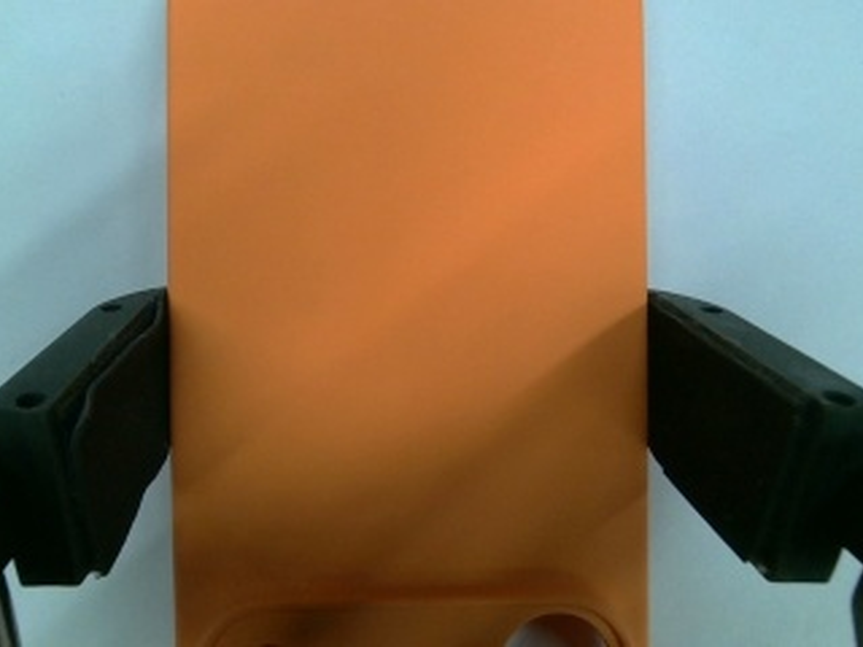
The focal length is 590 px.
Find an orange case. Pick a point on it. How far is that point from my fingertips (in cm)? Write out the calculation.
Where the fingertips would meet: at (419, 334), depth ≈ 11.2 cm
Orange case: at (408, 133), depth ≈ 8.5 cm
Ahead = object depth − fingertip depth = 8.5 − 11.2 = -2.7 cm
Right of the fingertips ≈ -0.4 cm
Down from the fingertips ≈ -2.9 cm
Straight-line distance = √(ahead² + right² + down²) = √((-2.7)² + (-0.4)² + (-2.9)²) = 4.0 cm
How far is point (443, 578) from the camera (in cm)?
8.6
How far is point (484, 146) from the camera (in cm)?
8.5
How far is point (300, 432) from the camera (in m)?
0.09
